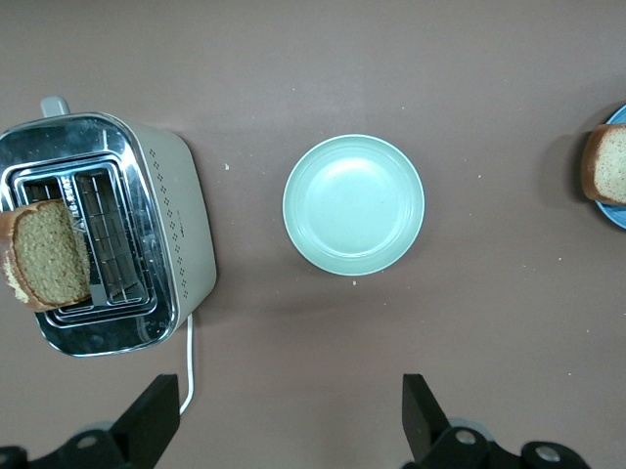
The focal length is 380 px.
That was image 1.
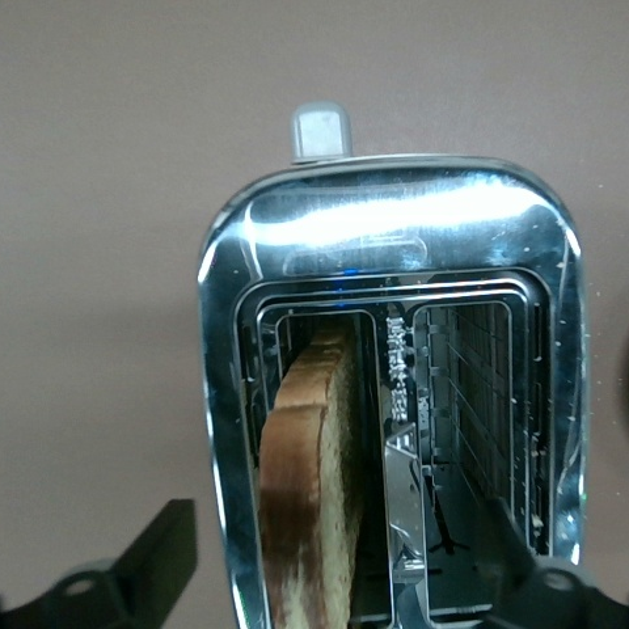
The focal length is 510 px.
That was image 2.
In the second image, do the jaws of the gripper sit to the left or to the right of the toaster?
left

